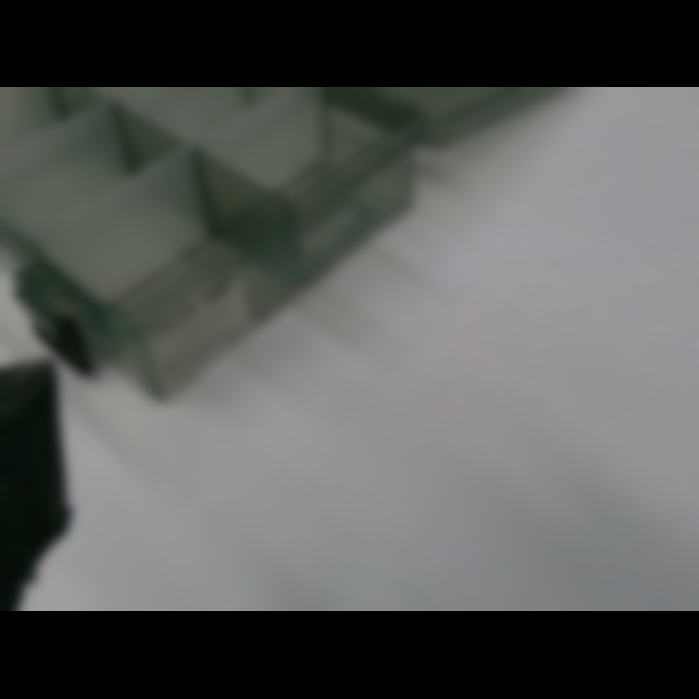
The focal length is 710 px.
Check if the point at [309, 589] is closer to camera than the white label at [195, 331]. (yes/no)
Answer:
Yes.
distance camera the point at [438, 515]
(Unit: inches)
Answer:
7.5 inches.
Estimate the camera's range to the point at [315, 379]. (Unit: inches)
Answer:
8.8 inches.
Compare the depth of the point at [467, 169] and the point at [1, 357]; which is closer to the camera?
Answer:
The point at [1, 357].
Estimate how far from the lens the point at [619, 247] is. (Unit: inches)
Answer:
10.1 inches.
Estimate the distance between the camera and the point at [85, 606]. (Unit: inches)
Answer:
7.0 inches.
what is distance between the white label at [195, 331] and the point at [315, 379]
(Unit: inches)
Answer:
1.6 inches.
